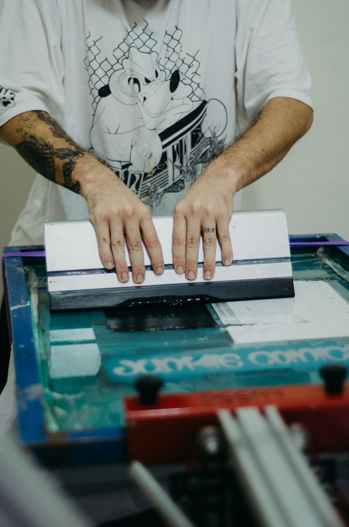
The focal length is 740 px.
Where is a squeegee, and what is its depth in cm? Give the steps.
Pixel: (171, 286)
Edge pixels: (48, 273), (289, 259)
Size in the image = sqrt((289 - 48)**2 + (273 - 259)**2) = 241 px
Actual size ~ 39.0 cm
Distance = focal length * actual size / size in the image = 740 * 39.0 / 241 = 119.8 cm
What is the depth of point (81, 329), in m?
1.109
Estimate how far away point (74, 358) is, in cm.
102.3
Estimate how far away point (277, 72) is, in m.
1.536
